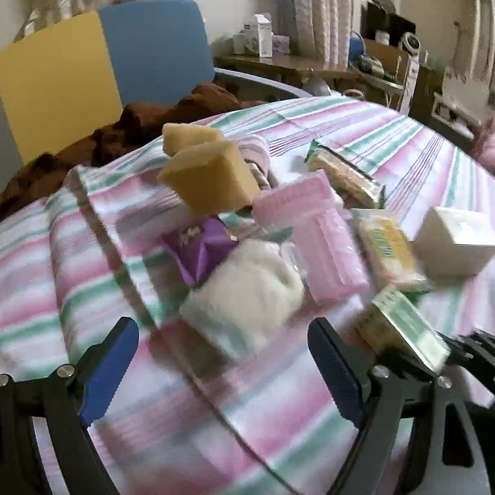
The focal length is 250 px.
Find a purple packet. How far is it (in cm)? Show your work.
Location: (197, 247)
Opposite edges: (176, 262), (229, 232)
Size in pixels = √((229 - 176)² + (262 - 232)²) = 61 px
True size ≈ 4.5 cm
Distance from the camera = focal length × true size / size in pixels = 250 × 4.5 / 61 = 18.4 cm
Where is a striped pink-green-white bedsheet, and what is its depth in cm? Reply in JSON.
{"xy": [41, 288], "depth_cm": 19.1}
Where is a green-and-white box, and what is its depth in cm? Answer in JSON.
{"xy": [392, 322], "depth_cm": 12.6}
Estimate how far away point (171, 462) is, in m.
0.103
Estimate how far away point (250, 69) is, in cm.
88.4
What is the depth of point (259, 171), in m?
0.234
